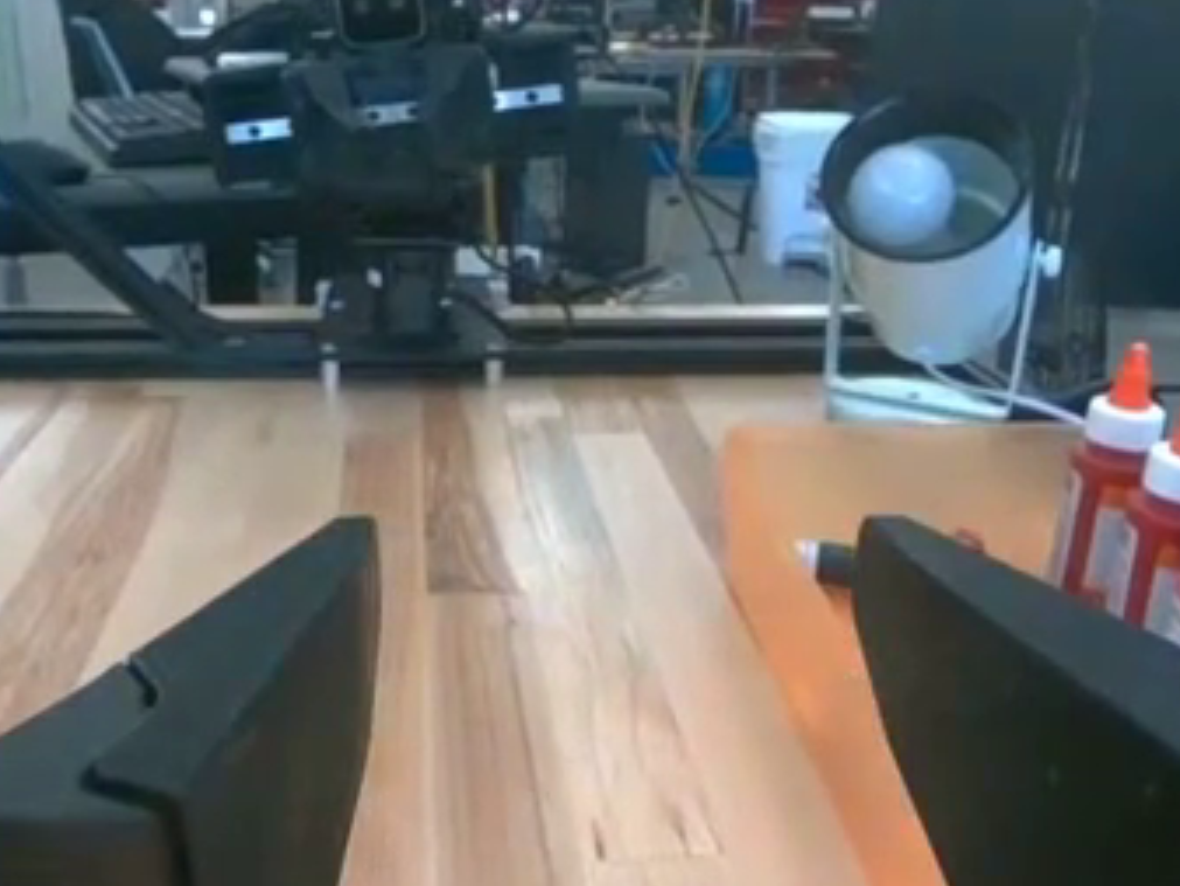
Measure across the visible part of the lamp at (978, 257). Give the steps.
Physical span ≈ 12.6 cm
Endpoints: (832, 261), (1060, 256)
Span in pixels = √((1060 − 832)² + (261 − 256)²) = 228 px
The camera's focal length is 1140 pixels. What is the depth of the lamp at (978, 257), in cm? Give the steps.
Distance = focal length × physical span / span in pixels = 1140 × 12.6 / 228 = 63.0 cm
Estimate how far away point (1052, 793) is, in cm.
7.4
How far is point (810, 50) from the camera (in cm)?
432.7
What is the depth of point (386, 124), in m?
0.578
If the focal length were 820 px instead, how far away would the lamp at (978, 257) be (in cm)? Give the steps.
Distance = focal length × physical span / span in pixels = 820 × 12.6 / 228 = 45.3 cm
